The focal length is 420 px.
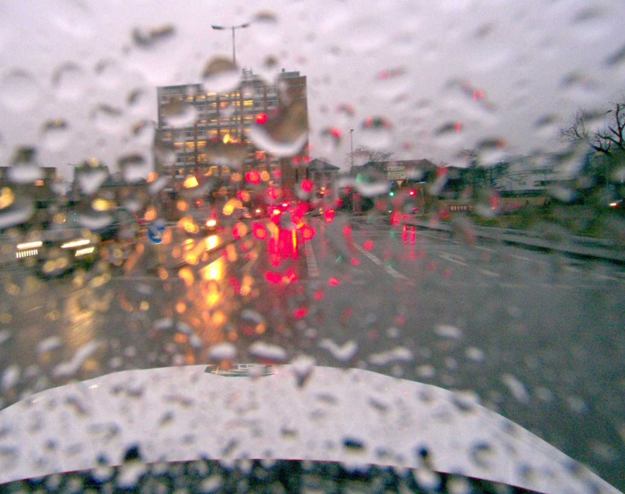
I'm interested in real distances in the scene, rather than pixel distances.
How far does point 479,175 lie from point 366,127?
2439cm

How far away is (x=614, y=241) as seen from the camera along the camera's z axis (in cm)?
1589

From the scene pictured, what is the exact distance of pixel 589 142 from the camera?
41.5 meters

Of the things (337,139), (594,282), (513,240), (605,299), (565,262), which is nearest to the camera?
(605,299)

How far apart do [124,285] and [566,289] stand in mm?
9027

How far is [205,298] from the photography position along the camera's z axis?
1020 centimetres

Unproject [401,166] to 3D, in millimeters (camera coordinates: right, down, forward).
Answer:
(8270, -7950, 42894)

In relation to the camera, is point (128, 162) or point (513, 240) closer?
point (128, 162)

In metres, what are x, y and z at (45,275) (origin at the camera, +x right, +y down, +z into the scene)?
(-6.85, 0.76, 9.62)

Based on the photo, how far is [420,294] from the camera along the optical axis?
25.2ft

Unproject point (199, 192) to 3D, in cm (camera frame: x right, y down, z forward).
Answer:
(-293, -136, 1017)

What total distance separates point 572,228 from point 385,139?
23700mm

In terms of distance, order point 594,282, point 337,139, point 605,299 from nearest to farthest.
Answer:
point 605,299 < point 594,282 < point 337,139

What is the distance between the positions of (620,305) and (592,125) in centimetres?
4263

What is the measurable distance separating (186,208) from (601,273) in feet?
30.7

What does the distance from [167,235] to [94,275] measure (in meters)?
1.99

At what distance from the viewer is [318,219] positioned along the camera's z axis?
51.2 m

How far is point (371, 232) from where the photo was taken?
43926mm

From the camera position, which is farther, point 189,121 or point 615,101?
point 615,101

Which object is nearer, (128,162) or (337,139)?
(128,162)

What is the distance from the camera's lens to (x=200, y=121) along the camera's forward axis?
9823mm

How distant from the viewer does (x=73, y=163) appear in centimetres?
903

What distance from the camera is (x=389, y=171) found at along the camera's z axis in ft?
141
